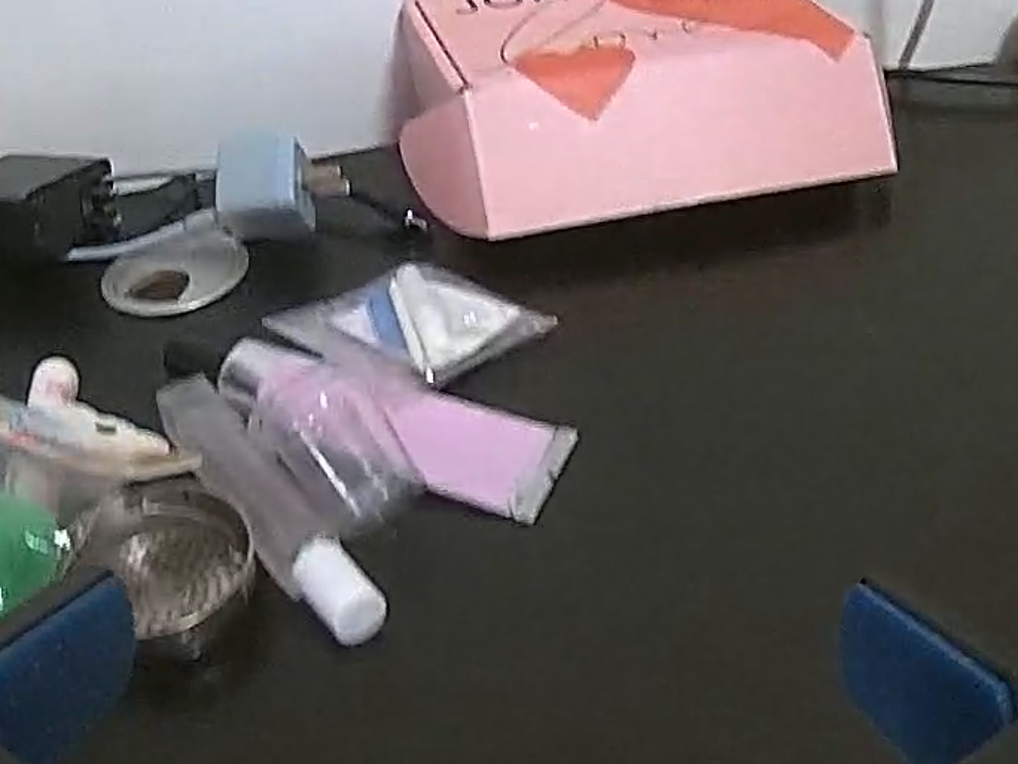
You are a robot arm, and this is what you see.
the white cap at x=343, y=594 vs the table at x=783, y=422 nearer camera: white cap
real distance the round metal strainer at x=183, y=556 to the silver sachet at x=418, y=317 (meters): 0.12
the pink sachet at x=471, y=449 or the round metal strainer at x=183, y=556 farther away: pink sachet
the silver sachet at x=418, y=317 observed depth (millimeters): 363
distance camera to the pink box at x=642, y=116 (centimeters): 41
